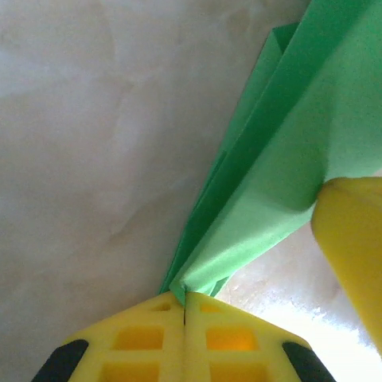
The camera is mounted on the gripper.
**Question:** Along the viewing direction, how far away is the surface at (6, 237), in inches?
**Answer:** Around 2.6 inches.

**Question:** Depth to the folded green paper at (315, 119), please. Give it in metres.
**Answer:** 0.078 metres or so.

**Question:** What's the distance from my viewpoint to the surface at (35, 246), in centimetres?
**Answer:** That's 7.0 centimetres.

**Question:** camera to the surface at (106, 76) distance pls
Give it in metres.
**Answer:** Approximately 0.072 metres.

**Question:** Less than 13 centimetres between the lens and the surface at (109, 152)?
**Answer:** yep

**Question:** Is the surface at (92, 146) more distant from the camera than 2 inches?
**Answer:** yep

